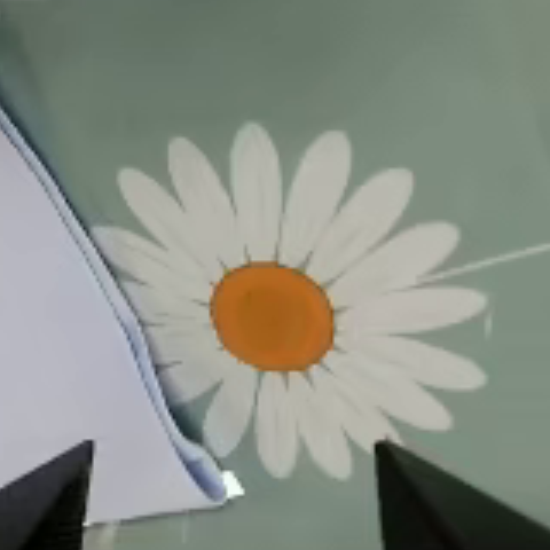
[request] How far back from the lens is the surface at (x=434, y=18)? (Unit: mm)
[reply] 192 mm.
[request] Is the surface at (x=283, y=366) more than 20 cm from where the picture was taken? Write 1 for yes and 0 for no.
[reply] 1
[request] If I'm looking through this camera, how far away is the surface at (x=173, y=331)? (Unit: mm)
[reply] 253 mm.
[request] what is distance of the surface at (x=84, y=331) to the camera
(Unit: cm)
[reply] 27 cm.
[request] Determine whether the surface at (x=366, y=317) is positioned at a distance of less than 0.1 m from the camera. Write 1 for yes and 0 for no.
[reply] 0
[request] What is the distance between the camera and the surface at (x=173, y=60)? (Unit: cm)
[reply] 22 cm.
